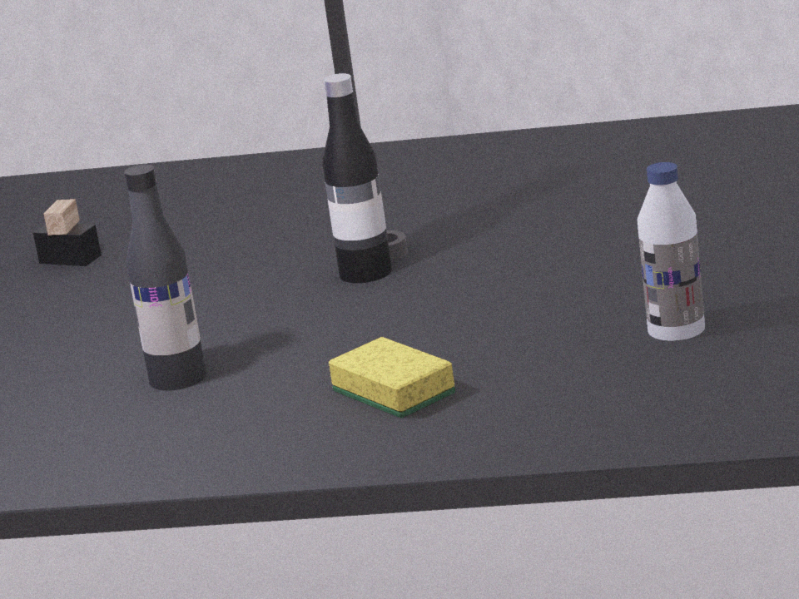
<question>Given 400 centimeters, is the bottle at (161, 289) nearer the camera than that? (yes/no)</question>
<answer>Yes.</answer>
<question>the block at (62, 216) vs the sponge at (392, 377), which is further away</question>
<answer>It would be the block.</answer>
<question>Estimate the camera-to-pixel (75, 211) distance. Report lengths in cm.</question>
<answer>270 centimeters.</answer>
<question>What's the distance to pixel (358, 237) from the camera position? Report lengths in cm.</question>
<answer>About 249 centimeters.</answer>
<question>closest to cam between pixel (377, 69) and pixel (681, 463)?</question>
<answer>Pixel (681, 463), by the look of it.</answer>
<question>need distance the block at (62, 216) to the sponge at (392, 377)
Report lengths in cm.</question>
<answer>Just about 64 centimeters.</answer>
